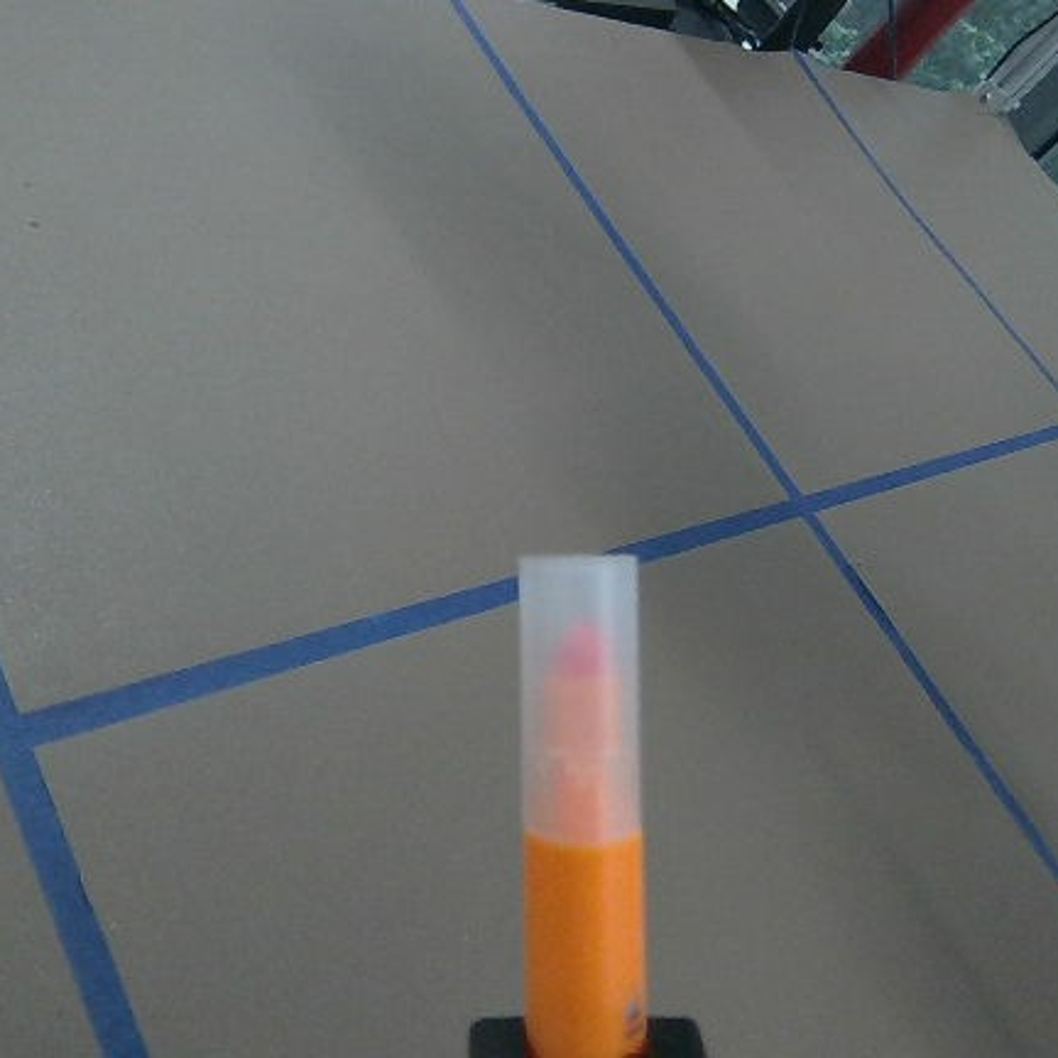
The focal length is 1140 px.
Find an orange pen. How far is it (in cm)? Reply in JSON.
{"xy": [586, 863], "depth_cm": 13.7}
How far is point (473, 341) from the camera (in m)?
0.510
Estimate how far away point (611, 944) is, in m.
0.137
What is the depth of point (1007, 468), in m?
0.727
